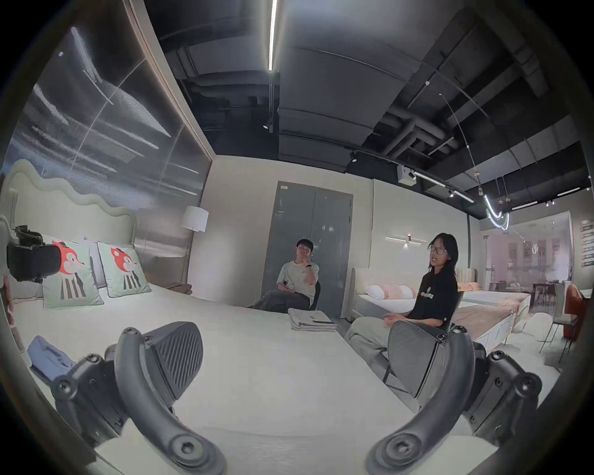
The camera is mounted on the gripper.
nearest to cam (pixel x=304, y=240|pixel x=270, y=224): Pixel x=304, y=240
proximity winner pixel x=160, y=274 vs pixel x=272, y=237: Pixel x=160, y=274
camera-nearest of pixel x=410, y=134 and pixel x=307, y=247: Pixel x=307, y=247
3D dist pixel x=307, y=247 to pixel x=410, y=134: 3.01 m
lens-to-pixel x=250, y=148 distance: 3.16 m
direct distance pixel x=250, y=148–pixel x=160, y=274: 2.78 m
